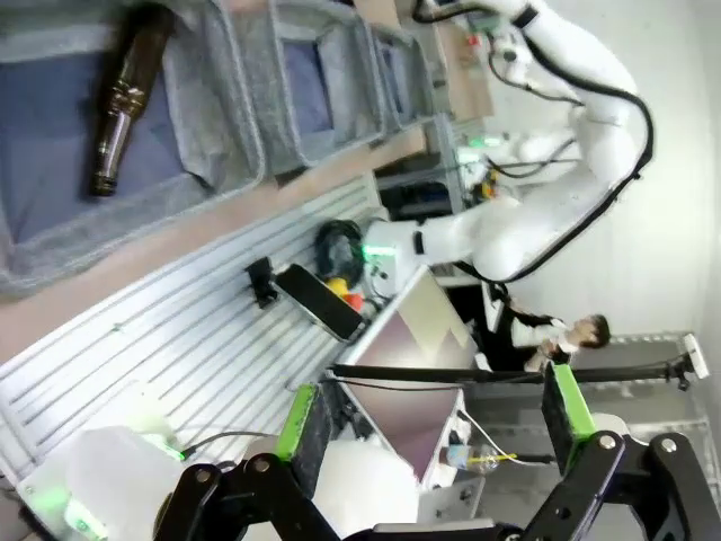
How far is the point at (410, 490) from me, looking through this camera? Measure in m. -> I'd estimate 0.280 m.
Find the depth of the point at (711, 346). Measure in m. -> The camera is 2.498 m from the point at (711, 346).
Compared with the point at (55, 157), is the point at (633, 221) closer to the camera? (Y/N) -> N.
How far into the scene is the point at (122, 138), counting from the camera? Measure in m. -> The depth is 0.297 m.
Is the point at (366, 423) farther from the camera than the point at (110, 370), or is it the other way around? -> I think the point at (366, 423).
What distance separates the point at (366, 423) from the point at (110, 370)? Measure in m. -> It's about 0.566 m.
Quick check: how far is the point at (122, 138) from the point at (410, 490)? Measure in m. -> 0.374 m
